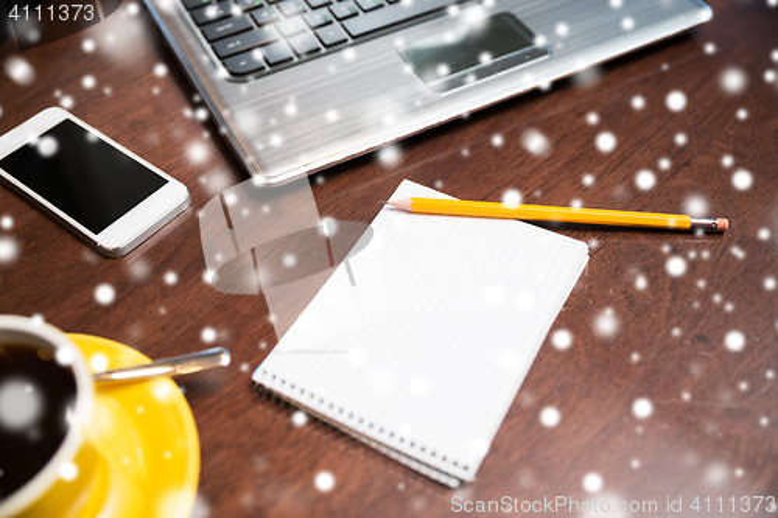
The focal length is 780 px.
Query: Measure the straight-line distance from the coffee cup saucer at (142, 439) to the metal spoon at (170, 366). Measure in m. Leave out the unit.
Result: 0.036
Query: Okay, the yellow pencil versus the metal spoon: which one's closer to the camera?
Result: metal spoon
Query: Work out how far the coffee cup saucer is from the camera's viewpoint. Measure in m. Leave out the unit.
Result: 0.365
Query: Given 0.3 metres, is the keyboard key at (245, 41) nearer the camera than that?
Result: no
